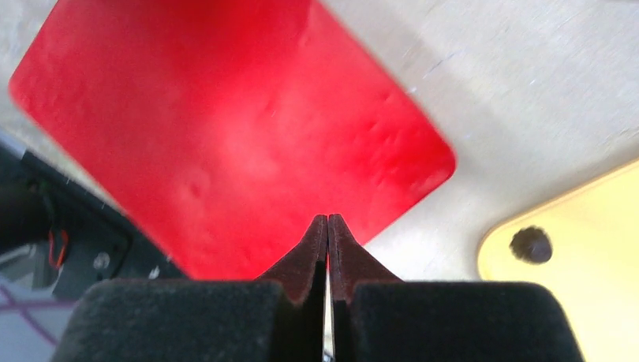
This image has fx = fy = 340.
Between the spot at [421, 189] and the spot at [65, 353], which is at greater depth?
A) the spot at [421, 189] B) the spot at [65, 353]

A

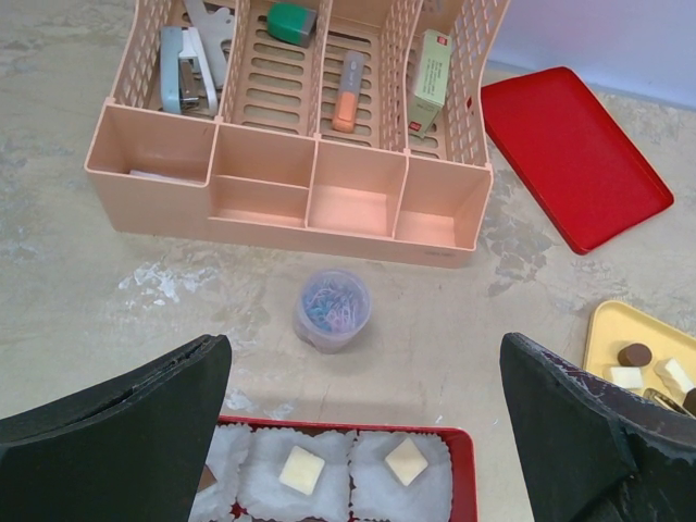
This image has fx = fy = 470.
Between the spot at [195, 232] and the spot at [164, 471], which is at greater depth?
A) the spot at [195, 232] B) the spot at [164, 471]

A

